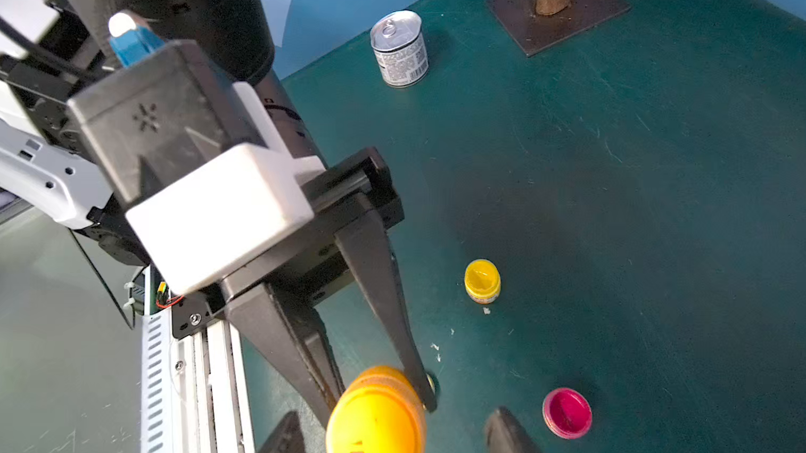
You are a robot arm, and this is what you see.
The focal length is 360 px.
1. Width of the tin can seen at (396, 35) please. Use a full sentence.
The true width of the tin can seen at (396, 35) is 2.8 inches.
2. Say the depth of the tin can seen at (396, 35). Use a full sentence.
Relative to the camera, the tin can seen at (396, 35) sits at a depth of 19.9 inches.
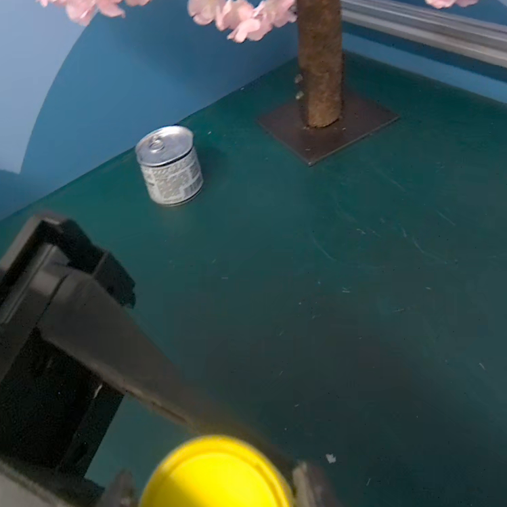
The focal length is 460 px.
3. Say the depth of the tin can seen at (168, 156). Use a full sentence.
Relative to the camera, the tin can seen at (168, 156) sits at a depth of 21.8 inches.
